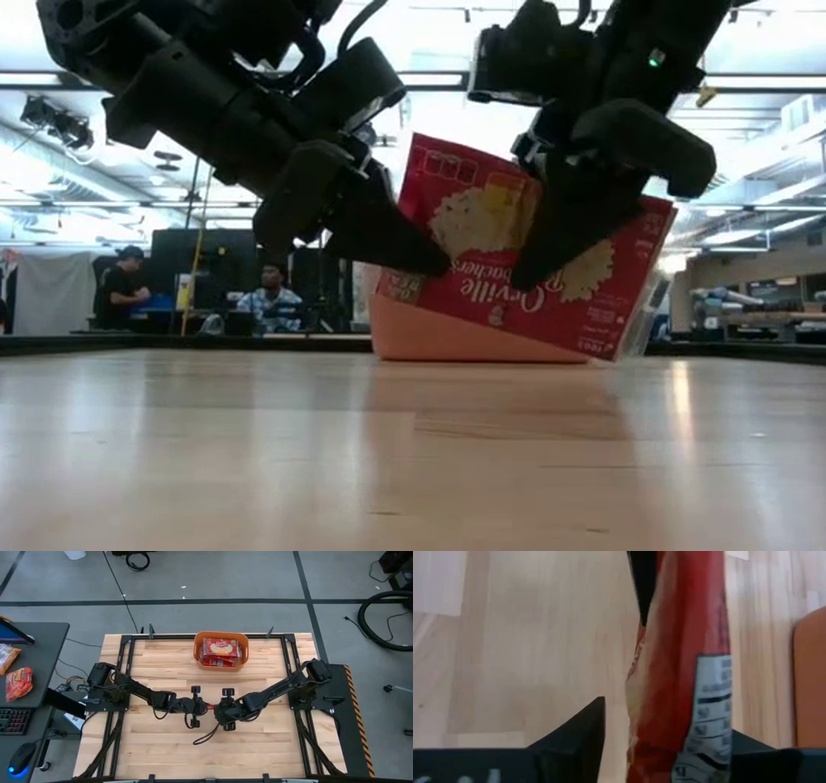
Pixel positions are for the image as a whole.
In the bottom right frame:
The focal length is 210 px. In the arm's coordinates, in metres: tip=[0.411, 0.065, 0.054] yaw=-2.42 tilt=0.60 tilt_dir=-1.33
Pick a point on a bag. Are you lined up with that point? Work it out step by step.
Bag: pixel (684, 680)
Where the gripper would land if lowered straight down: (638, 703)
Gap right in the image ≈ -0.012 m (measured in the arm's xy plane; from this camera angle, the point appears right of the landing spot)
Gap up in the image ≈ 0.006 m
Image right, in the arm's axes = (cos(yaw), sin(yaw)) = (cos(-2.42), sin(-2.42)) = (-0.751, -0.661)
Image up, in the arm's axes = (-sin(yaw), cos(yaw)) = (0.661, -0.751)
Move = gap right × image right + gap up × image up = -0.012 × (-0.751, -0.661) + 0.006 × (0.661, -0.751) = (0.013, 0.003) m
New position = tip + move = (0.411, 0.065) + (0.013, 0.003) = (0.424, 0.068) m
Length of the move = √(0.013² + 0.003²) = 0.013 m
Lined up (within 0.02 m)? 0.013 < 0.02, so yes
